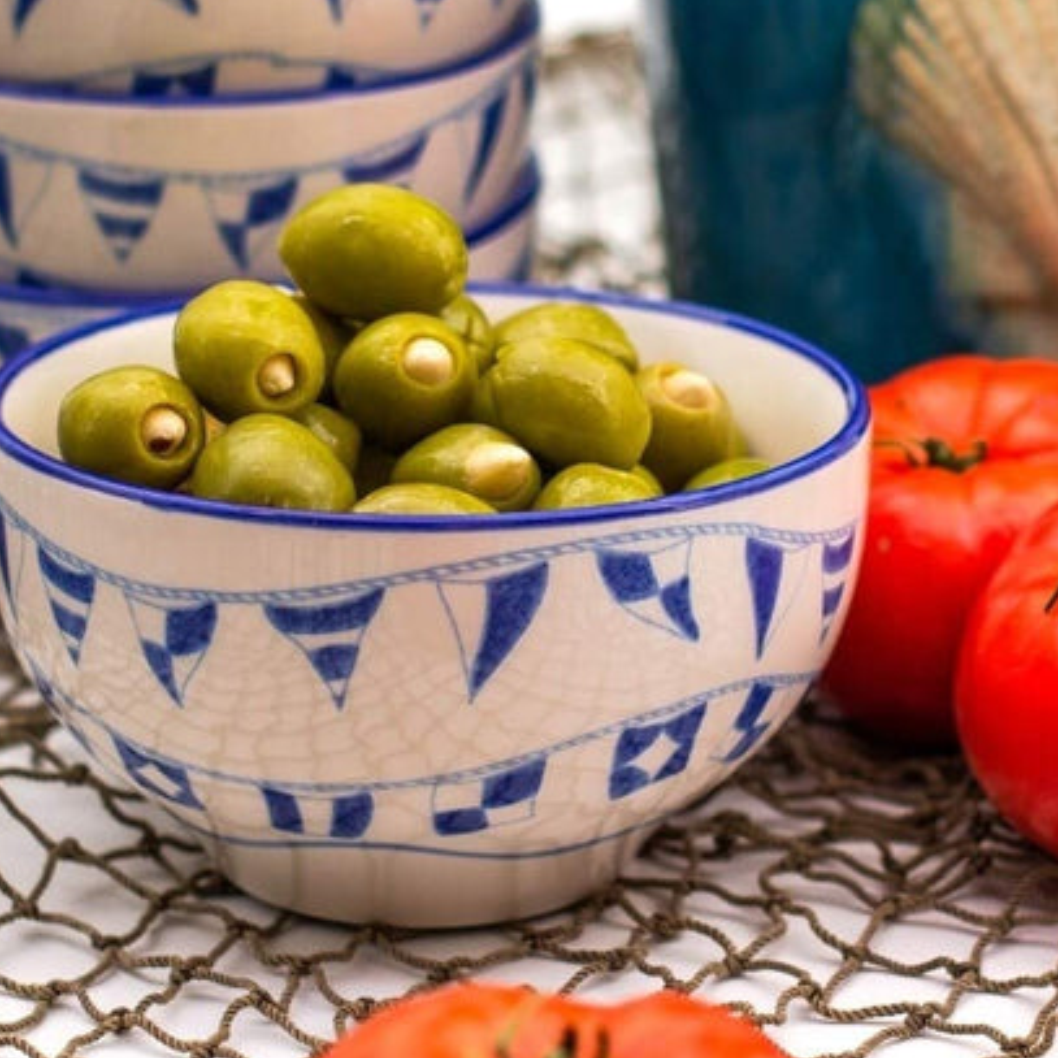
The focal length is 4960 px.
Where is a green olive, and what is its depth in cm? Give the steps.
Location: (375, 253)
Edges: (276, 243), (469, 261)
Apparent span = √((469 - 276)² + (261 - 243)²) = 194 px
True span ≈ 2.9 cm
Depth = focal length × true span / apparent span = 4960 × 2.9 / 194 = 74.1 cm
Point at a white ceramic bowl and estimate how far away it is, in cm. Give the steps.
Location: (430, 640)
Edges: (24, 664), (843, 609)
Apparent span = √((843 - 24)² + (664 - 609)²) = 821 px
True span ≈ 11.6 cm
Depth = focal length × true span / apparent span = 4960 × 11.6 / 821 = 70.1 cm
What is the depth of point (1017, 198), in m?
0.859
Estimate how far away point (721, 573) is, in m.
0.702
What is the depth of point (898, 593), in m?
0.778
